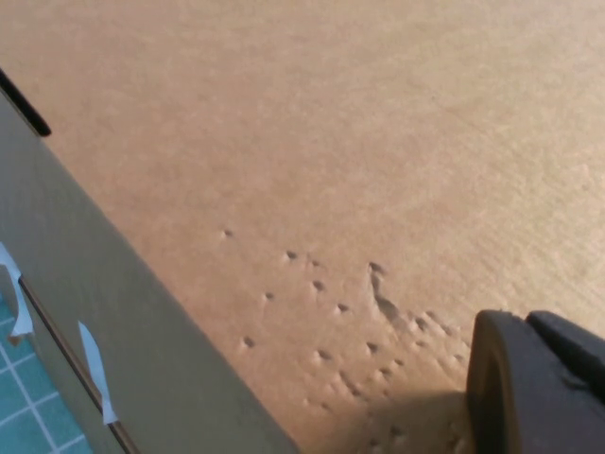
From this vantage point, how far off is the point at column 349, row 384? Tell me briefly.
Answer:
In camera coordinates, the point at column 349, row 384 has a depth of 0.111 m.
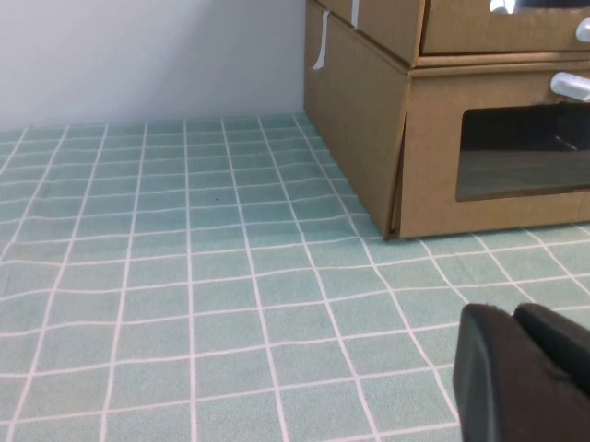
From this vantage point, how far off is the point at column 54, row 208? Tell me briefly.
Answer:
In camera coordinates, the point at column 54, row 208 has a depth of 0.478 m.
